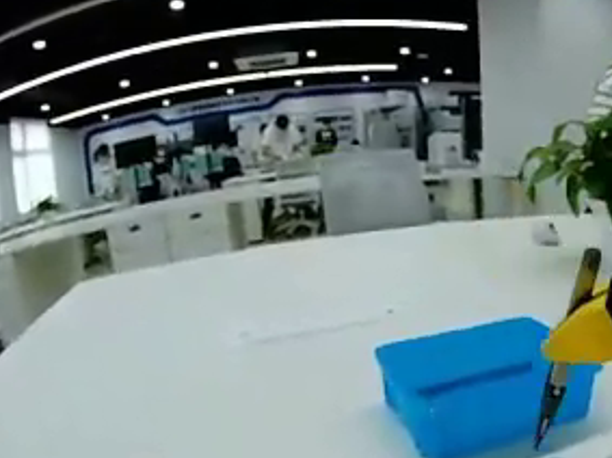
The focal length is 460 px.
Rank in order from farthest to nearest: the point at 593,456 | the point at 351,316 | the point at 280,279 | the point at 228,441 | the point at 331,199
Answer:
1. the point at 331,199
2. the point at 280,279
3. the point at 351,316
4. the point at 228,441
5. the point at 593,456

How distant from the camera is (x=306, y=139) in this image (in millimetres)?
5309

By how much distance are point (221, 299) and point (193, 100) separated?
5221 mm

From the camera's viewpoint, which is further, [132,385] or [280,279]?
[280,279]

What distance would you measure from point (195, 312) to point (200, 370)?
22.1cm

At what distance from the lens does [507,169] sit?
3067 mm

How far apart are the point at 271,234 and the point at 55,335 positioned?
14.192 feet

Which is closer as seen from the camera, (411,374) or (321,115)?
(411,374)

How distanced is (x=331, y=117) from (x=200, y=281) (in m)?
4.61

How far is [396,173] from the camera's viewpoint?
6.070 feet

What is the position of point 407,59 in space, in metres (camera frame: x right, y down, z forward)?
(1.085, -2.045, 5.062)

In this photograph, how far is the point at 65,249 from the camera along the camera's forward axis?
10.747 ft

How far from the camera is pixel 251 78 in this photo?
536.5cm

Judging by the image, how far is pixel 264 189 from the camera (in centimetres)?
289.1

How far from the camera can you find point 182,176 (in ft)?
17.43

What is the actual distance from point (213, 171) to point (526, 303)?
501.1 centimetres

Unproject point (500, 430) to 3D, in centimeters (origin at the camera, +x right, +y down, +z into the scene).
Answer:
(14.3, 15.0, 29.3)

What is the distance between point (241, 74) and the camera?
17.597 feet

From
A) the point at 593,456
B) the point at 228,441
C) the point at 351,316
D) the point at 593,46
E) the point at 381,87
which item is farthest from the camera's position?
the point at 381,87

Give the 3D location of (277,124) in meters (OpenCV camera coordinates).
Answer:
(-0.368, -1.246, 5.341)

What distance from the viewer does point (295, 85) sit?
5.33 metres

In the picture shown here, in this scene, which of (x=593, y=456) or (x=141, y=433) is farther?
(x=141, y=433)

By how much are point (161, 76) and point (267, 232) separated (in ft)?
8.29
